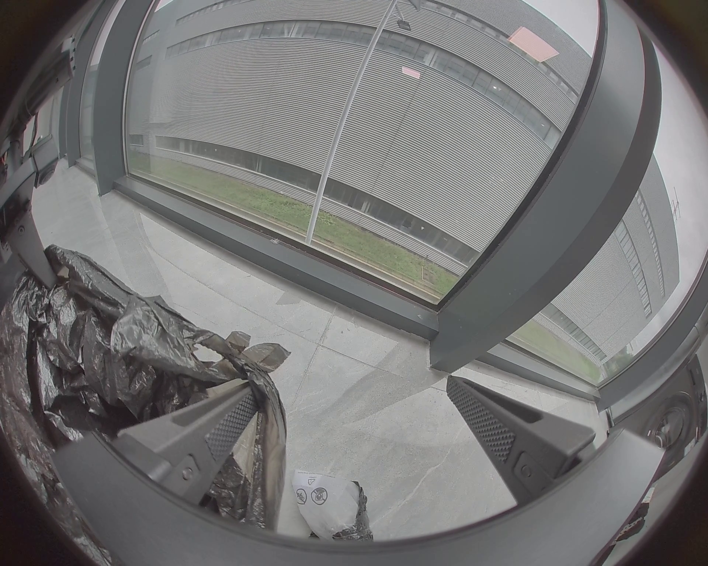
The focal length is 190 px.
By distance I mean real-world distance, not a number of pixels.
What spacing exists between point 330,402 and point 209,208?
1.996 ft

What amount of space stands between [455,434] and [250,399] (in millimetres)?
428

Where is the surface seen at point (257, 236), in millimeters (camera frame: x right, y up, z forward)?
(-247, 123, 454)

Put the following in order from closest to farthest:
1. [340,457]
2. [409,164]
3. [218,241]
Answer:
[340,457] → [409,164] → [218,241]

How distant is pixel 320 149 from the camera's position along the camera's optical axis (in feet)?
1.12

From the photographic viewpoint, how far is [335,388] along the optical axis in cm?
31.2

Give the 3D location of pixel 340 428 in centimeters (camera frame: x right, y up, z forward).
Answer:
(-1.9, -23.7, 26.6)

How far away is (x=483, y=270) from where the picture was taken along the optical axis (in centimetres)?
35.7

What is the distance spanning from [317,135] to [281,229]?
24.9 centimetres

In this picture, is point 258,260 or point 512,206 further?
point 258,260

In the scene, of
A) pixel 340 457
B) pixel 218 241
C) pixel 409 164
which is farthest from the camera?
pixel 218 241

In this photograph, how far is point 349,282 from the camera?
1.470 feet

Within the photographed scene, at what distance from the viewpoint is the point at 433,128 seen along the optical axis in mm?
272

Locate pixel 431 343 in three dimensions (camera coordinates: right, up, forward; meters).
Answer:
(0.197, -0.147, 0.440)

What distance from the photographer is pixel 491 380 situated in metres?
0.43

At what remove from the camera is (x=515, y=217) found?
0.30m

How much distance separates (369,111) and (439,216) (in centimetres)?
25.2

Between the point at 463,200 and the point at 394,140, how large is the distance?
0.18 metres

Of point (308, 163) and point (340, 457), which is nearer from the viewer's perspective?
point (340, 457)

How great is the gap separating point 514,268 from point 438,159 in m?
0.24

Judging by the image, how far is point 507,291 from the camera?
269mm

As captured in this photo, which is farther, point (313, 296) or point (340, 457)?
point (313, 296)

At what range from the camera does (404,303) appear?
0.46 metres
